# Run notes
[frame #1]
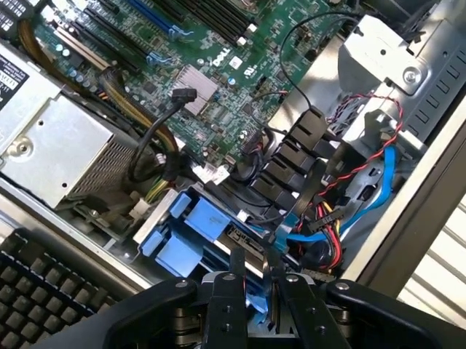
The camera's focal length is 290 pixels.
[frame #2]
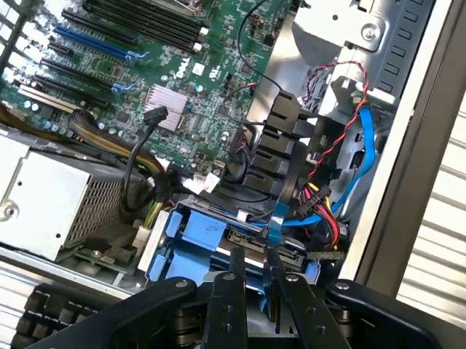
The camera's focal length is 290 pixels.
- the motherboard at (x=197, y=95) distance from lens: 348mm.
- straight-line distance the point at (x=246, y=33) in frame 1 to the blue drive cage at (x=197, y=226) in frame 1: 244mm.
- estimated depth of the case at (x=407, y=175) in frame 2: 199mm.
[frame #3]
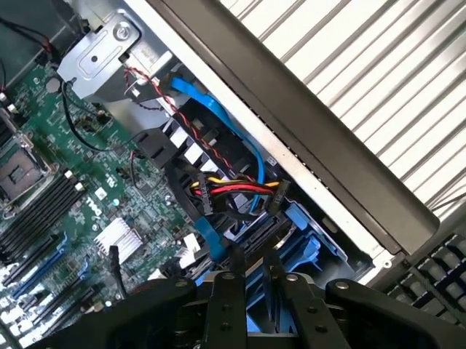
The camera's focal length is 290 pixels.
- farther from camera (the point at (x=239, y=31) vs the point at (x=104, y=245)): The point at (x=104, y=245).
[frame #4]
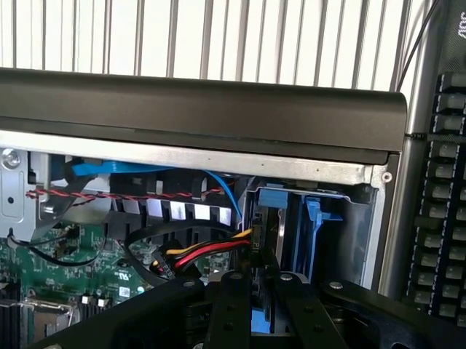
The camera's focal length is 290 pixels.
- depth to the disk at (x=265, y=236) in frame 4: 173mm.
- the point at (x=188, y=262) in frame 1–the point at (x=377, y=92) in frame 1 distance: 237mm.
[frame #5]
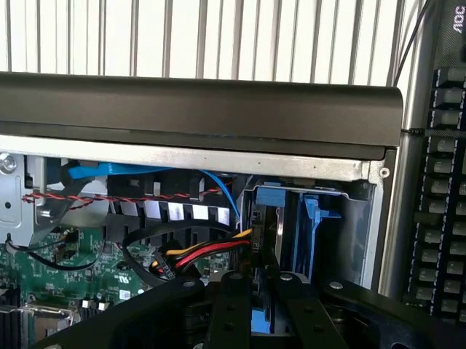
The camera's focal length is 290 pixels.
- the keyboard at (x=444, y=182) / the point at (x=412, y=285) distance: 106mm.
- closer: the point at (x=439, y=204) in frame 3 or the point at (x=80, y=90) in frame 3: The point at (x=80, y=90) in frame 3.
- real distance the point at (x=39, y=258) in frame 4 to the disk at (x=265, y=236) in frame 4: 324mm.
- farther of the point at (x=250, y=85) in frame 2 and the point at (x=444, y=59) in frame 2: The point at (x=250, y=85) in frame 2.
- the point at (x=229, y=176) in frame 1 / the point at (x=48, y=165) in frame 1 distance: 201mm.
